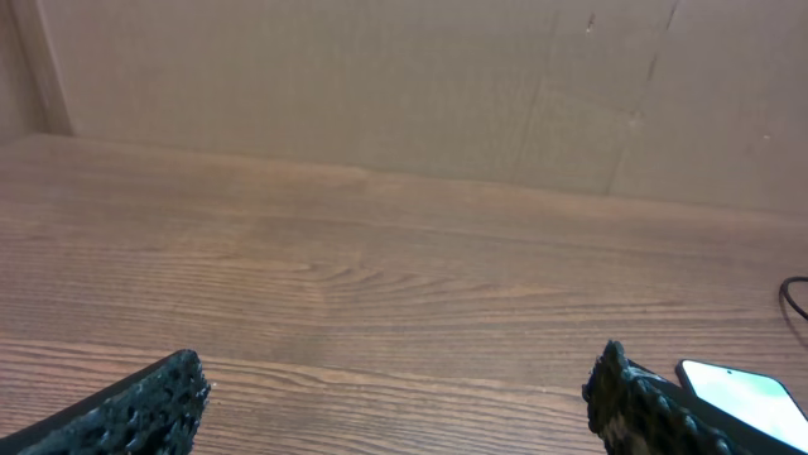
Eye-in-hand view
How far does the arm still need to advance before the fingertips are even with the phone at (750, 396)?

~14.8cm

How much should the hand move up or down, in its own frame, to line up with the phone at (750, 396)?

17.5cm down

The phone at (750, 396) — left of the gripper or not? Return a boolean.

False

